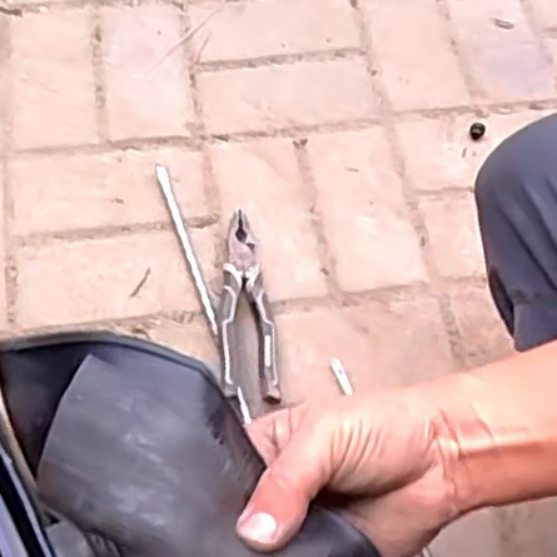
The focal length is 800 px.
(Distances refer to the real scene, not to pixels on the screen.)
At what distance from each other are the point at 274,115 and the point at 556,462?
0.580 m

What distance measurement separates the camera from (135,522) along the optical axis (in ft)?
0.937

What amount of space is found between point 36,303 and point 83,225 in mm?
92

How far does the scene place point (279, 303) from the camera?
742 mm

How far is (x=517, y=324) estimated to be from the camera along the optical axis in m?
0.531

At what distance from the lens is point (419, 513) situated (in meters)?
0.336

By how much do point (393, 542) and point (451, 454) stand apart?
0.044 metres

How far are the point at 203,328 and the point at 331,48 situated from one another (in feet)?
1.229

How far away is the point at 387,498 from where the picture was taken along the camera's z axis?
33.5 cm

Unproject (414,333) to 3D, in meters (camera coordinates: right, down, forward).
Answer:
(0.125, 0.051, 0.747)

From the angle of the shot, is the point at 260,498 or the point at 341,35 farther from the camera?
the point at 341,35

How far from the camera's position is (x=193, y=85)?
0.856m

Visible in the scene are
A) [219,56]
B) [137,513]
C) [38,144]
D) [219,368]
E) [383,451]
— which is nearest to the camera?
[137,513]

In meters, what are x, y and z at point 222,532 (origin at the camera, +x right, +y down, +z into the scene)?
(-0.021, 0.094, 0.292)

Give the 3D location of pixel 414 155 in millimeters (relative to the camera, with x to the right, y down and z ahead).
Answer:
(140, -127, 846)

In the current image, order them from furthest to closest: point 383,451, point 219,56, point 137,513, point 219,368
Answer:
1. point 219,56
2. point 219,368
3. point 383,451
4. point 137,513

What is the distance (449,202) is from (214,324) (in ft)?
0.901

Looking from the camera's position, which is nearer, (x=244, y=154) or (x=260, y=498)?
(x=260, y=498)

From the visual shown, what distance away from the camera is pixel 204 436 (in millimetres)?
311

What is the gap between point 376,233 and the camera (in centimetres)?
78.6

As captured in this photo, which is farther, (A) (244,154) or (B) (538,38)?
(B) (538,38)

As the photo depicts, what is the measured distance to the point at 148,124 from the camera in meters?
0.823

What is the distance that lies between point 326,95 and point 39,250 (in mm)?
350
